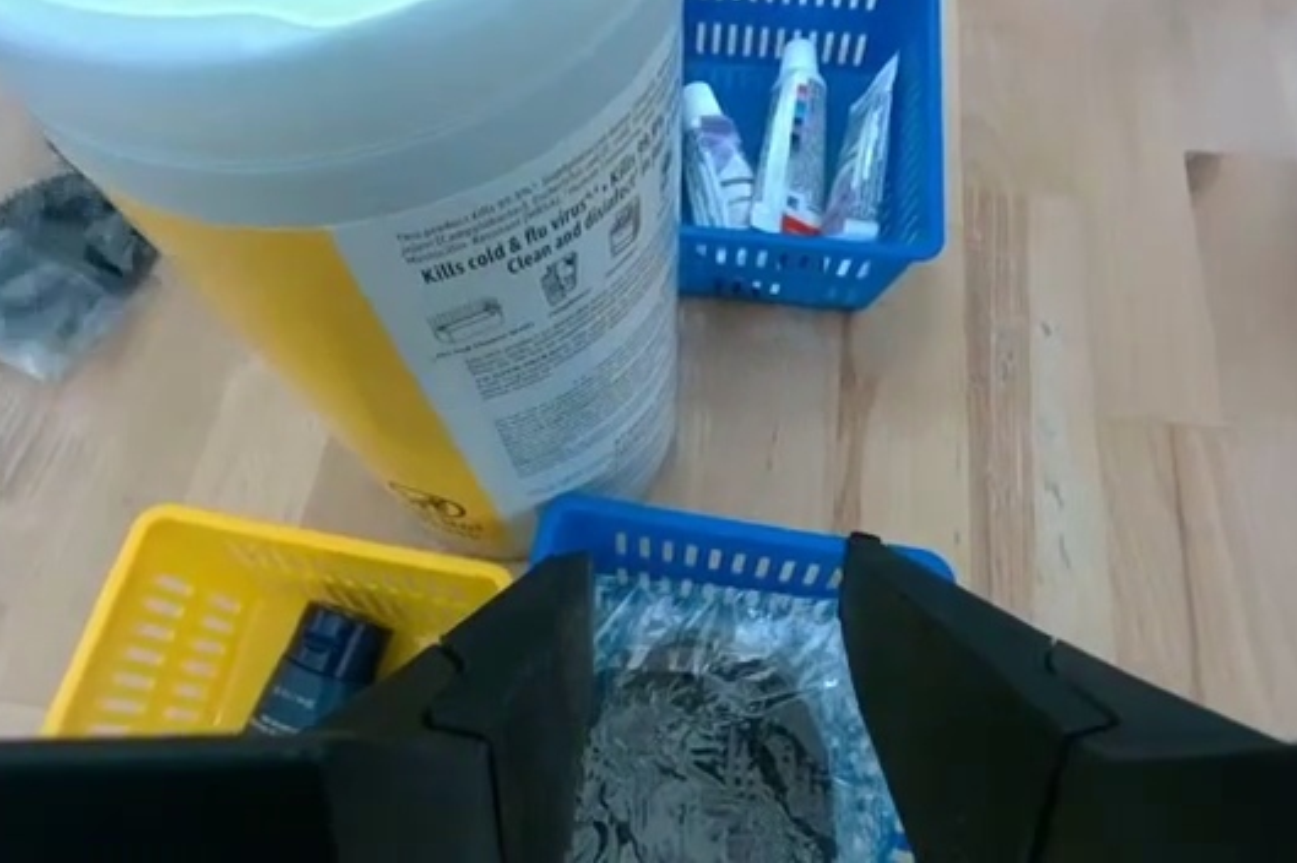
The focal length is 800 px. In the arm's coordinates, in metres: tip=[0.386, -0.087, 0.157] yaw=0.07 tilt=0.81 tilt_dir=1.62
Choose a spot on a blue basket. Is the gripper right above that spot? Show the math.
Blue basket: pixel (869, 18)
Spot straight below the gripper: (669, 702)
Gap right in the image ≈ 0.089 m
Gap up in the image ≈ 0.270 m
Image right, in the arm's axes = (cos(yaw), sin(yaw)) = (cos(0.07), sin(0.07)) = (0.998, 0.070)
Image up, in the arm's axes = (-sin(yaw), cos(yaw)) = (-0.070, 0.998)
Move = gap right · image right + gap up · image up = 0.089 · (0.998, 0.070) + 0.270 · (-0.070, 0.998) = (0.070, 0.276) m
Target = tip + move = (0.386, -0.087) + (0.070, 0.276) = (0.456, 0.189) m
Distance to move = √(0.070² + 0.276²) = 0.285 m
Lined up (within 0.02 m)? 0.285 ≥ 0.02, so no
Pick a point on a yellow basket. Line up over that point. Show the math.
Yellow basket: pixel (216, 582)
Spot straight below the gripper: (669, 702)
Gap right in the image ≈ -0.141 m
Gap up in the image ≈ 0.037 m
Image right, in the arm's axes = (cos(yaw), sin(yaw)) = (cos(0.07), sin(0.07)) = (0.998, 0.070)
Image up, in the arm's axes = (-sin(yaw), cos(yaw)) = (-0.070, 0.998)
Move = gap right · image right + gap up · image up = -0.141 · (0.998, 0.070) + 0.037 · (-0.070, 0.998) = (-0.143, 0.027) m
Target = tip + move = (0.386, -0.087) + (-0.143, 0.027) = (0.243, -0.060) m
Distance to move = √((-0.143)² + 0.027²) = 0.146 m
Already lined up (within 0.02 m)? 0.146 ≥ 0.02, so no
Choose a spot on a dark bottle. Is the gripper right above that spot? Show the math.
Dark bottle: pixel (329, 663)
Spot straight below the gripper: (669, 702)
Gap right in the image ≈ -0.099 m
Gap up in the image ≈ 0.011 m
Image right, in the arm's axes = (cos(yaw), sin(yaw)) = (cos(0.07), sin(0.07)) = (0.998, 0.070)
Image up, in the arm's axes = (-sin(yaw), cos(yaw)) = (-0.070, 0.998)
Move = gap right · image right + gap up · image up = -0.099 · (0.998, 0.070) + 0.011 · (-0.070, 0.998) = (-0.100, 0.004) m
Target = tip + move = (0.386, -0.087) + (-0.100, 0.004) = (0.286, -0.083) m
Distance to move = √((-0.100)² + 0.004²) = 0.100 m
Lined up (within 0.02 m)? 0.100 ≥ 0.02, so no
